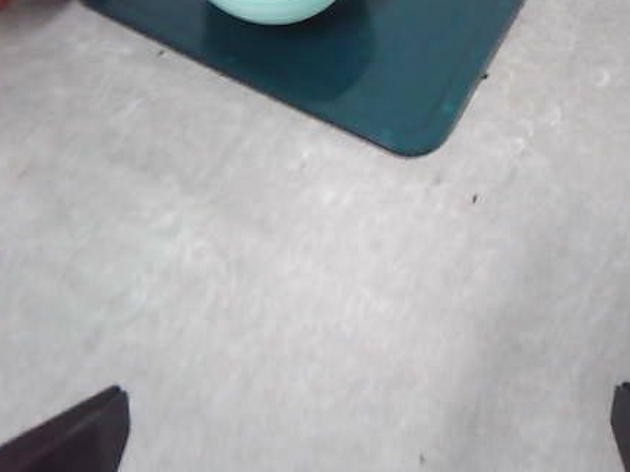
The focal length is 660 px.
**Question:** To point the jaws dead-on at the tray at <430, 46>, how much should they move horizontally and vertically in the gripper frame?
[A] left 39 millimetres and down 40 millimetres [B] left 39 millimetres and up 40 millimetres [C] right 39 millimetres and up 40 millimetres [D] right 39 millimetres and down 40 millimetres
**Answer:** [C]

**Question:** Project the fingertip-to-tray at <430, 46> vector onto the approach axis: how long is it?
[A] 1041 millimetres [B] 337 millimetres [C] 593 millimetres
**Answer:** [B]

